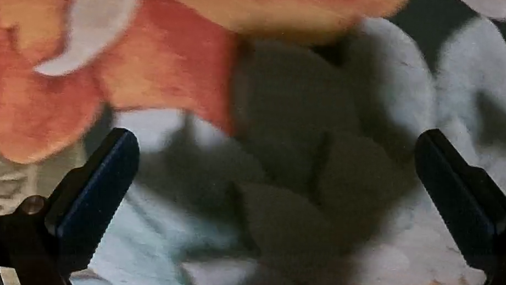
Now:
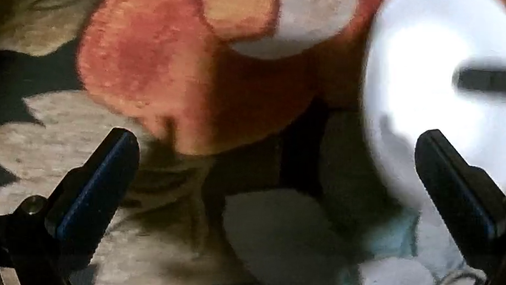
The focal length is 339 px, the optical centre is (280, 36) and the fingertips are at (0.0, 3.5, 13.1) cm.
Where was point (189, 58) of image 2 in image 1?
[11, 85]
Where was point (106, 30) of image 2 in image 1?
out of view
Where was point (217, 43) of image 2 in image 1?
[27, 68]
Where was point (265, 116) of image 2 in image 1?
[66, 123]
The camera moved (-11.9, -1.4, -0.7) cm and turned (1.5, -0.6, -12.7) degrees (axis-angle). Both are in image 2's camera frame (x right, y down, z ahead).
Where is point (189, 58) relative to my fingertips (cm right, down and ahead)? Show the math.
Same point in image 1: (11, 85)
Lens distortion: too large to triangulate
Estimated depth ≈ 16.4 cm
Right of the camera = (x - centre x) × depth / focal length = (189 - 280) × 16.4 / 339 = -4.4 cm
Down from the camera = (y - centre y) × depth / focal length = (58 - 36) × 16.4 / 339 = 1.1 cm
Offset = (right, down, depth) - fingertips = (-4.4, 1.1, 16.4) - (0.0, 3.5, 13.1) = (-4.4, -2.4, 3.3) cm
Would closing now pinch that exact spot? no
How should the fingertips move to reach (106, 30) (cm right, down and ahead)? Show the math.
Same point in image 1: out of view, so can't triangulate
Estimated depth ≈ 15.8 cm
Right of the camera ≈ -9.0 cm
Down from the camera ≈ -0.3 cm
Offset = (right, down, depth) - fingertips = (-9.0, -0.3, 15.8) - (0.0, 3.5, 13.1) = (-9.0, -3.8, 2.7) cm
Would closing now pinch that exact spot? no
